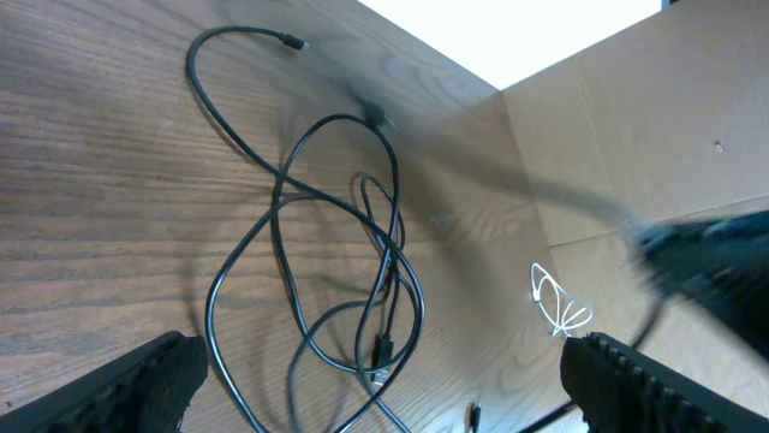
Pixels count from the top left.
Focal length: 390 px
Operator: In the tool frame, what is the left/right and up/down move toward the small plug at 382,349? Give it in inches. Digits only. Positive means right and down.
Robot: (-0.1, 7.6)
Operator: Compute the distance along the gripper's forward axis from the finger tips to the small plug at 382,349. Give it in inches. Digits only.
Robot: 7.8
